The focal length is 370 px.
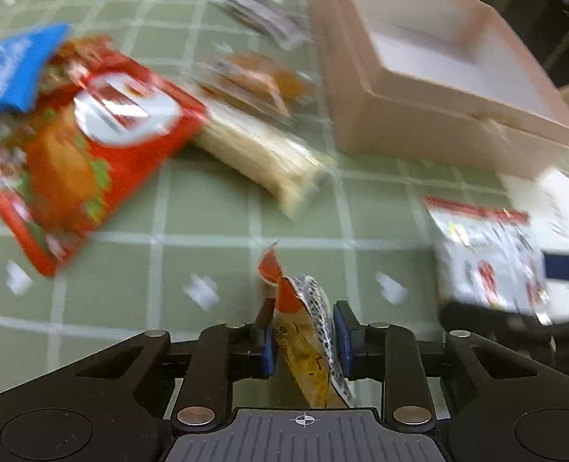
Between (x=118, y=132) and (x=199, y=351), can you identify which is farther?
(x=118, y=132)

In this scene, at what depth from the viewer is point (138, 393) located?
0.223 feet

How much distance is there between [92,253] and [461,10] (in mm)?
418

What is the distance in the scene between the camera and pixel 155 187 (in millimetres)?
193

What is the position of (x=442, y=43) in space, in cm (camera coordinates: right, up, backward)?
(17.6, 21.1, -34.6)

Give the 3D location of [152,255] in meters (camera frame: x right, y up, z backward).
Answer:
(-0.066, -0.012, -0.176)

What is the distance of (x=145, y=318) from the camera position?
0.162 m

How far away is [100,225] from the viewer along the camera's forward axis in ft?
0.576

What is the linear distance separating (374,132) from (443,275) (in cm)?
9.9

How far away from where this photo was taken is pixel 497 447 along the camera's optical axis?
0.152 ft

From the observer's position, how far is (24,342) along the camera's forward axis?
0.140 m

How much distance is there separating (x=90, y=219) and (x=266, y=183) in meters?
0.094

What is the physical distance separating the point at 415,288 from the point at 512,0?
7.974 ft

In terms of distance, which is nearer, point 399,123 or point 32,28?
point 399,123

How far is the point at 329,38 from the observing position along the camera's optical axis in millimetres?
260

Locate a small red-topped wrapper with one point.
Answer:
(307, 338)

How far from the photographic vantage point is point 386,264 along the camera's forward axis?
20.1cm

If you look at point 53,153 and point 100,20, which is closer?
point 53,153
